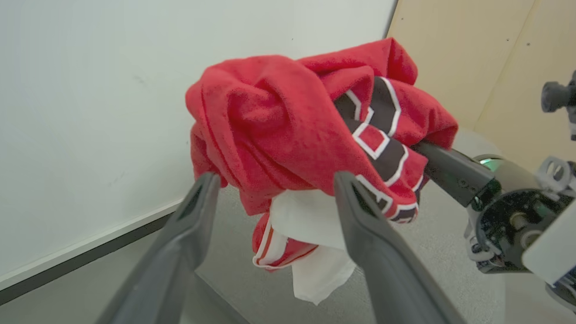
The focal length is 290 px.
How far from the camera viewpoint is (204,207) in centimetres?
8.7

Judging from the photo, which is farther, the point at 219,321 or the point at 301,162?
the point at 219,321

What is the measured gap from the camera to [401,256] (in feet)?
0.231

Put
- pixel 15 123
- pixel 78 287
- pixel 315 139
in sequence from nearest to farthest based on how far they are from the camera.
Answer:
pixel 315 139
pixel 15 123
pixel 78 287

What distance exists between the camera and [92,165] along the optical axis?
0.575 meters

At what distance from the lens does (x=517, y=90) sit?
1178 mm

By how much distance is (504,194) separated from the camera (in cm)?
17.5

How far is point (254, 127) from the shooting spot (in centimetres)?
13.6

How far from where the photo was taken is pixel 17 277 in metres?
0.523

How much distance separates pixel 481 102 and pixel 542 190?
51.63 inches

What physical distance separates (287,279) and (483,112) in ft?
4.124

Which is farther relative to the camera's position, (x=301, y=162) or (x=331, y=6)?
(x=331, y=6)

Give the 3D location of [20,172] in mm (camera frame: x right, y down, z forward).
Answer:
(-479, 19, 468)

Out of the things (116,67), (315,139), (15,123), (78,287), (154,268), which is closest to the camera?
(154,268)

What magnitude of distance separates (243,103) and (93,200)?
640 mm

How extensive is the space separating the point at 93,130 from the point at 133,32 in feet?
0.702

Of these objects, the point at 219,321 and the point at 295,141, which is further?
the point at 219,321

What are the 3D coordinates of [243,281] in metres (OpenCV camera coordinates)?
(-0.075, 0.203, 0.482)

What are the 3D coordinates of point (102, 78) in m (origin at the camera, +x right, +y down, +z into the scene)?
(-0.363, -0.164, 0.527)

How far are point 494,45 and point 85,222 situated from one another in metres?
1.548

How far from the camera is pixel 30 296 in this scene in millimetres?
574

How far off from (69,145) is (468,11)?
4.865ft

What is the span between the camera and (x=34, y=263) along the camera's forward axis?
545 millimetres
